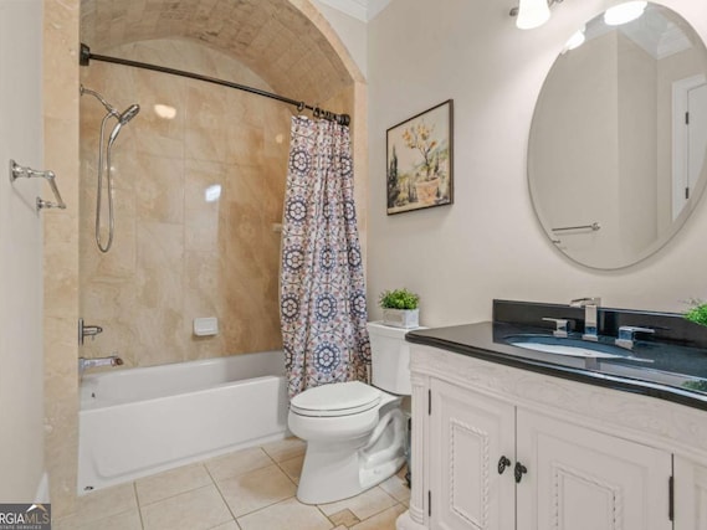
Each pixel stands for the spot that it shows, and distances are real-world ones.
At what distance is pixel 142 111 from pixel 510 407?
108 inches

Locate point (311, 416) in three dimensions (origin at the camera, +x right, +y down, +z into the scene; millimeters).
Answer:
(-180, 655, 1570)

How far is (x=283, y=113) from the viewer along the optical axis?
2979 millimetres

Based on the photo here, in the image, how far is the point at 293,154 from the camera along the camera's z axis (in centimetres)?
223

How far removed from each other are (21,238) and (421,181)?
5.46 ft

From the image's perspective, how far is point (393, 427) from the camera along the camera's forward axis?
195 cm

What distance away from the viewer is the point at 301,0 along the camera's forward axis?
2159mm

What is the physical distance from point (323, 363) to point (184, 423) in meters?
0.79

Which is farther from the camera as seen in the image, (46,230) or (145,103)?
(145,103)

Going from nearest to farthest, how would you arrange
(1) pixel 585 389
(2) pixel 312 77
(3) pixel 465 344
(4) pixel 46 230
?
(1) pixel 585 389
(3) pixel 465 344
(4) pixel 46 230
(2) pixel 312 77

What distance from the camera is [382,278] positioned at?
2.32 m

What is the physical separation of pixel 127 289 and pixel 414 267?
1.86m

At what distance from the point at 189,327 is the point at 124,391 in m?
0.52

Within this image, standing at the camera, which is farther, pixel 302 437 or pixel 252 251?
pixel 252 251

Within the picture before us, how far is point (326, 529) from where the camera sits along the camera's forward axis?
4.77 feet

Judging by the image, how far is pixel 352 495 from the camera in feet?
5.45

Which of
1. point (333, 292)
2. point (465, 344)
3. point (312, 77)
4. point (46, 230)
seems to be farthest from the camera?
point (312, 77)

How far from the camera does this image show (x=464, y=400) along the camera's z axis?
113cm

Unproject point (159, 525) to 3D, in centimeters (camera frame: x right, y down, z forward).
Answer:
(-79, 106, 151)

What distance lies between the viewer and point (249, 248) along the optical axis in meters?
2.82

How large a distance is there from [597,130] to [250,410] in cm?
219

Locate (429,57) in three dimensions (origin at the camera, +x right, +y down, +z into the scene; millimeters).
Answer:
(419, -1138, 1966)

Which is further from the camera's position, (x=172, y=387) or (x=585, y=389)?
(x=172, y=387)
